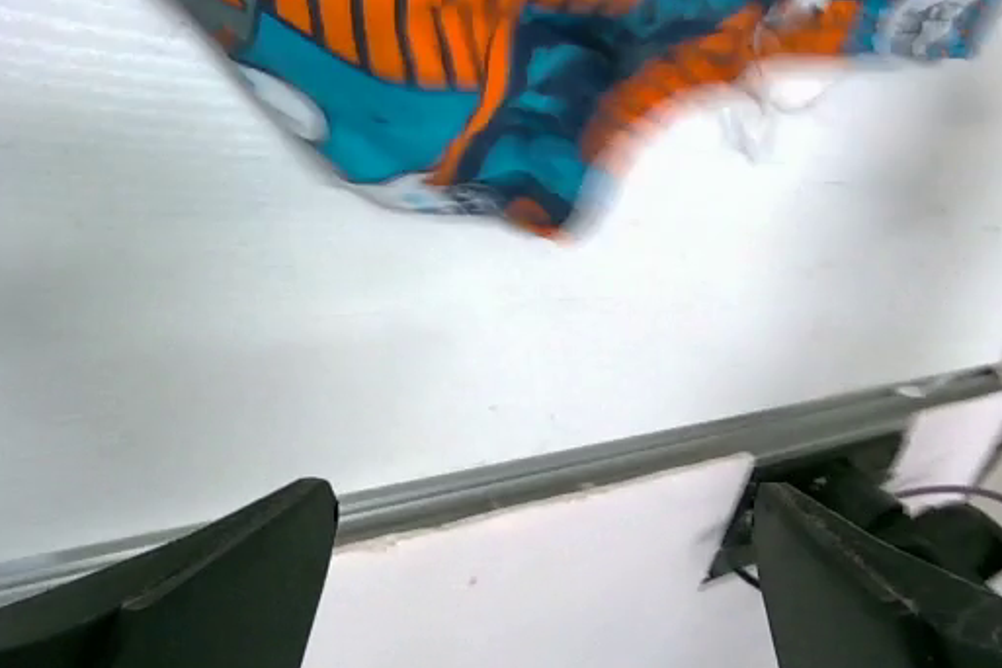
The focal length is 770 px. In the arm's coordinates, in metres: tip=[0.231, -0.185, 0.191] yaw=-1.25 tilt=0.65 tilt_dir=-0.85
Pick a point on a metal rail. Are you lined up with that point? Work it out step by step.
Metal rail: pixel (643, 454)
Where the gripper would land if lowered straight down: (260, 207)
Offset right in the image: about 0.189 m
Offset up in the image: about -0.203 m
Image right, in the arm's axes = (cos(yaw), sin(yaw)) = (cos(-1.25), sin(-1.25)) = (0.315, -0.949)
Image up, in the arm's axes = (-sin(yaw), cos(yaw)) = (0.949, 0.315)
Move = offset right * image right + offset up * image up = 0.189 * (0.315, -0.949) + (-0.203) * (0.949, 0.315) = (-0.133, -0.243) m
Goal = tip + move = (0.231, -0.185) + (-0.133, -0.243) = (0.098, -0.428) m
Length of the move = sqrt((-0.133)^2 + (-0.243)^2) = 0.277 m
Lined up (within 0.02 m)? 0.277 >= 0.02, so no
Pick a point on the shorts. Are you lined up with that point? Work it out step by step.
Shorts: pixel (526, 55)
Where the gripper would land if lowered straight down: (260, 207)
Offset right in the image: about 0.095 m
Offset up in the image: about 0.043 m
Image right, in the arm's axes = (cos(yaw), sin(yaw)) = (cos(-1.25), sin(-1.25)) = (0.315, -0.949)
Image up, in the arm's axes = (-sin(yaw), cos(yaw)) = (0.949, 0.315)
Move = offset right * image right + offset up * image up = 0.095 * (0.315, -0.949) + 0.043 * (0.949, 0.315) = (0.071, -0.077) m
Goal = tip + move = (0.231, -0.185) + (0.071, -0.077) = (0.302, -0.262) m
Length of the move = sqrt(0.071^2 + (-0.077)^2) = 0.105 m
Lined up (within 0.02 m)? 0.105 >= 0.02, so no
